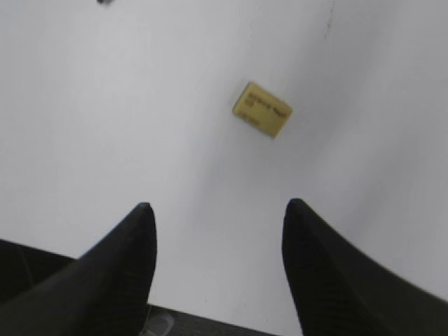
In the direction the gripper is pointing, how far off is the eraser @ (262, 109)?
Counting only the direction the gripper points, the eraser @ (262, 109) is ahead of the jaw tips by 10.3 cm.
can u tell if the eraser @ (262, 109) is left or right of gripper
From the hand's current position, the eraser @ (262, 109) is to the right.
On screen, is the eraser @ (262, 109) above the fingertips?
Yes.
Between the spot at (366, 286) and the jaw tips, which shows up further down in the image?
In the image, the spot at (366, 286) appears further down.
